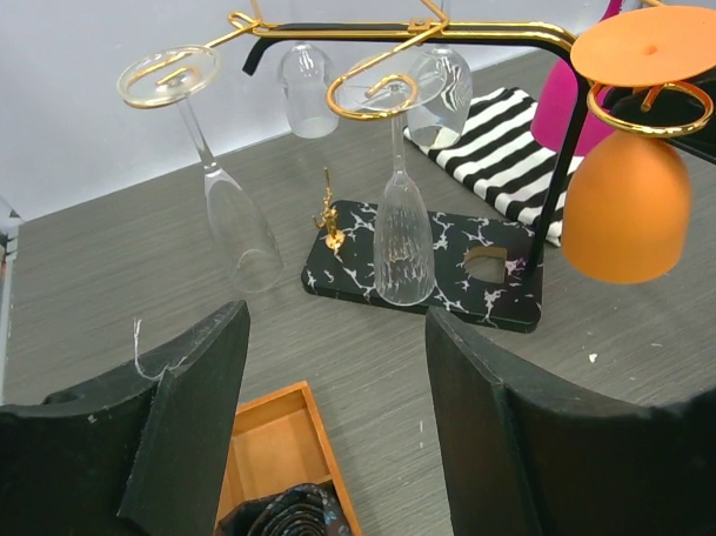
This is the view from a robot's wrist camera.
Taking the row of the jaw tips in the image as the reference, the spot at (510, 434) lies below it.
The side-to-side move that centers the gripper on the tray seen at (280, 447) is 2 inches left.
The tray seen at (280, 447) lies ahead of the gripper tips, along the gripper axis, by 2 inches.
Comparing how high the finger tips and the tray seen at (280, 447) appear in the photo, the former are higher.
